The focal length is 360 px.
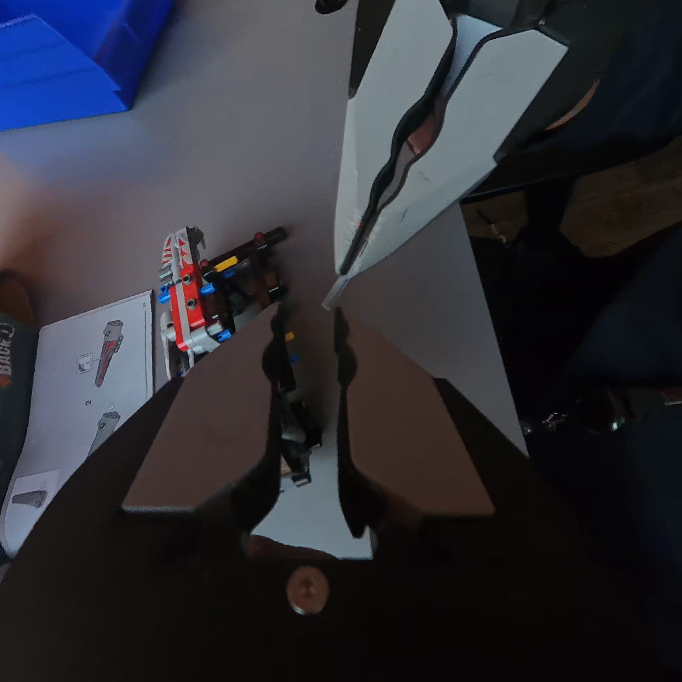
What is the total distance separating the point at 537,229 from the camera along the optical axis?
1.404 feet

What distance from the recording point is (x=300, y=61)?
0.340m

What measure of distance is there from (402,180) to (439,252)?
12.8cm

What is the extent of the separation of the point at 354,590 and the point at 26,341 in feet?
1.253

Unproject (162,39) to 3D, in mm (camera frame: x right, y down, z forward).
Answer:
(-214, -356, 403)

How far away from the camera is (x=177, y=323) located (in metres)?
0.170

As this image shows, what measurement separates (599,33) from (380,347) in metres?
0.126

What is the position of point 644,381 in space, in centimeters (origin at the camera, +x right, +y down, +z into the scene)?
(17.4, 2.3, 22.3)

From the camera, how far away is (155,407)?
0.267 feet

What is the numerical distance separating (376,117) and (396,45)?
0.083ft

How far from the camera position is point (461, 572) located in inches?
2.22

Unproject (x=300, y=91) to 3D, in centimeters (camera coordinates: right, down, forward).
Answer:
(-4.0, -23.1, 32.8)

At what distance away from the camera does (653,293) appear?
23.1 cm

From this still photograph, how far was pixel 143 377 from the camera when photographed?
272 millimetres

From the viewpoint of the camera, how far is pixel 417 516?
0.064 meters

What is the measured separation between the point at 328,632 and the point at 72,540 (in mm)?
44

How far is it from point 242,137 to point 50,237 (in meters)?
0.229

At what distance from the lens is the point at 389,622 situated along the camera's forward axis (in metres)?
0.047
